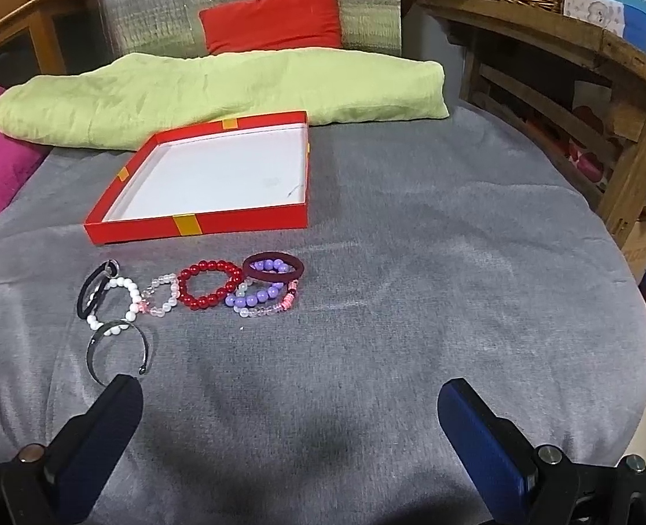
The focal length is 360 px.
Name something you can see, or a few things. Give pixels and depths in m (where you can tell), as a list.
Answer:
- black band (91,292)
- red beads (210,284): 0.311 m
- maroon ring (274,267)
- red tray (201,226): 0.353 m
- wooden shelf (601,57)

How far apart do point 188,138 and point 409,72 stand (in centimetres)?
39.2

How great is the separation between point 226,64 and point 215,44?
377mm

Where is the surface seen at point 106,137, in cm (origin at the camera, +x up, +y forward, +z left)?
(22.6, 51.4, 37.5)

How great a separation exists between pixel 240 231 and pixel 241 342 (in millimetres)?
135

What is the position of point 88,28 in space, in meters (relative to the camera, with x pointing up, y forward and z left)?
(0.813, 0.808, 0.763)

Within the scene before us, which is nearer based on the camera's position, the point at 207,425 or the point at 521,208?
the point at 207,425

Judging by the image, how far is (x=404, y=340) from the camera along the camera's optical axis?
0.27 metres

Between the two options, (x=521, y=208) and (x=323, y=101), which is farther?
(x=323, y=101)

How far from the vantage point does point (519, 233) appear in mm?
358

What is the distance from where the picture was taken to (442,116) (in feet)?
1.92

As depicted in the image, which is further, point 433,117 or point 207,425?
point 433,117

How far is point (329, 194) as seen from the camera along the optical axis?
1.342 feet

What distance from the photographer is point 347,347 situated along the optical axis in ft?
0.87

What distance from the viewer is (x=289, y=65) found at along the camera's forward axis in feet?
1.94

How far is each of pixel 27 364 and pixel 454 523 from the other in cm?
39.9

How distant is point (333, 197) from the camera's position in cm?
40.5

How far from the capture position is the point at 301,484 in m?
0.20
